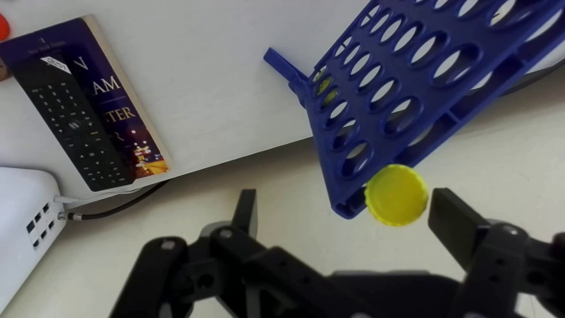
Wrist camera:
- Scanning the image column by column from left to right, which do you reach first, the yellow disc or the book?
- the book
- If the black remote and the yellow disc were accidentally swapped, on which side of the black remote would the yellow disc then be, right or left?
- left
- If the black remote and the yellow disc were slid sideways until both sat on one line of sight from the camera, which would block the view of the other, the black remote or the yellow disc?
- the yellow disc
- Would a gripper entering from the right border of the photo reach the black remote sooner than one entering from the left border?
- no
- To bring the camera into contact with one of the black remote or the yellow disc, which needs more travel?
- the black remote
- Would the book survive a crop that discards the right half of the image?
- yes
